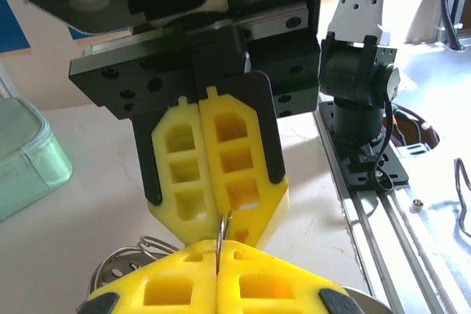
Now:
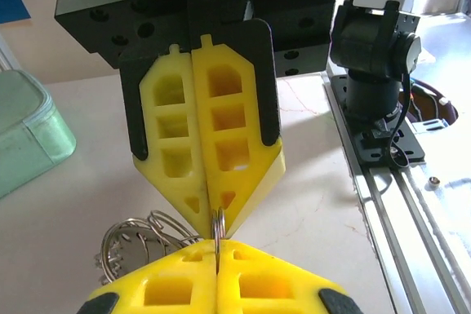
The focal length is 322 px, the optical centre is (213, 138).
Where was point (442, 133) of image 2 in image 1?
[425, 157]
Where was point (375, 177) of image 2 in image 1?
[362, 200]
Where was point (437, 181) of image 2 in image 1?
[421, 203]
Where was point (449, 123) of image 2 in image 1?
[431, 147]
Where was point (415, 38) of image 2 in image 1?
[394, 69]
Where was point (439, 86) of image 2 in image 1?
[421, 111]
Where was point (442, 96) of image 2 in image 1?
[423, 121]
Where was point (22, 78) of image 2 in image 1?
[21, 106]
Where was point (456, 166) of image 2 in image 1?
[439, 189]
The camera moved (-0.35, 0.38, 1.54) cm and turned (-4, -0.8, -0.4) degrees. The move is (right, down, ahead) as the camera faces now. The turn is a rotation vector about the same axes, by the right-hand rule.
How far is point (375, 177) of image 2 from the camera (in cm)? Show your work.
In image 1: (362, 200)
Lens distortion: small
Corrected for the turn = (362, 200) rotated by (4, 0.8, 0.4) degrees = (365, 178)
Disparity in x = 365 − 375 = -10 px
Pixels from centre = 365 − 213 = 152 px
Depth = (focal length × move right − pixels from centre × move ahead) / disparity = (322 × (-0.35) − 152 × 1.54) / (-10) = (-112.7 − 234.08) / (-10) = -346.78 / (-10) = 34.7 cm
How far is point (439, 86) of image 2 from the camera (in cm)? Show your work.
In image 1: (421, 111)
Lens distortion: small
Corrected for the turn = (421, 111) rotated by (4, 0.8, 0.4) degrees = (429, 89)
Disparity in x = 429 − 439 = -10 px
Pixels from centre = 429 − 213 = 216 px
Depth = (focal length × move right − pixels from centre × move ahead) / disparity = (322 × (-0.35) − 216 × 1.54) / (-10) = (-112.7 − 332.64) / (-10) = -445.34 / (-10) = 44.5 cm
